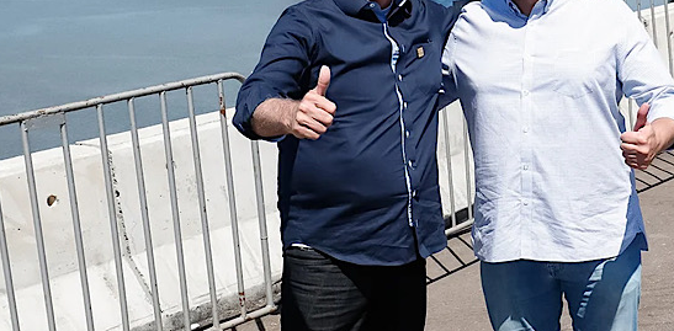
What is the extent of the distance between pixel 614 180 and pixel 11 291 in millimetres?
2428

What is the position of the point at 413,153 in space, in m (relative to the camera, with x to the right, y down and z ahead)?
(0.22, -0.04, 3.74)

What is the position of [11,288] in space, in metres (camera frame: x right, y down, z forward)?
(-1.22, 0.46, 4.98)

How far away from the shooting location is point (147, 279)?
595 centimetres

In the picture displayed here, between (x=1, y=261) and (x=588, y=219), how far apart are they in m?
2.65

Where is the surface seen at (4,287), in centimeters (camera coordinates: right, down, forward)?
(-139, 51, 553)

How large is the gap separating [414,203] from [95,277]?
97.4 inches

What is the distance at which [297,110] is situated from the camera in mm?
3388

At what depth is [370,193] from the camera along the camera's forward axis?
3.68 meters

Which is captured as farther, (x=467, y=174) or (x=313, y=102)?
(x=467, y=174)

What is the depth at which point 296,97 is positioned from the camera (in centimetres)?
366

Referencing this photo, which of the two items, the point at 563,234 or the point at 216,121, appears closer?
the point at 563,234

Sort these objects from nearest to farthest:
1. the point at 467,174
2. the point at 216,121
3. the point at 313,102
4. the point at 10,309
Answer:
the point at 313,102 < the point at 10,309 < the point at 216,121 < the point at 467,174

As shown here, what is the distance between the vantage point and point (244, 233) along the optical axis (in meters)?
6.51

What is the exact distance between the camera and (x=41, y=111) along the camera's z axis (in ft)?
16.3

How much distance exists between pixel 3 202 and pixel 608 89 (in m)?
2.78

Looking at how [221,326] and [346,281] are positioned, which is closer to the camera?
[346,281]

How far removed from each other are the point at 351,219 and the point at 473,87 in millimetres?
521

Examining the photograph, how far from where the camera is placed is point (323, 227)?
12.2ft

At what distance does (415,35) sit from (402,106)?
0.23 meters

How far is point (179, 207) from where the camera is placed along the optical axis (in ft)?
20.0

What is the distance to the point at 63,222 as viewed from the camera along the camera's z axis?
5682mm

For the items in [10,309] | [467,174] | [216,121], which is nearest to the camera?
[10,309]
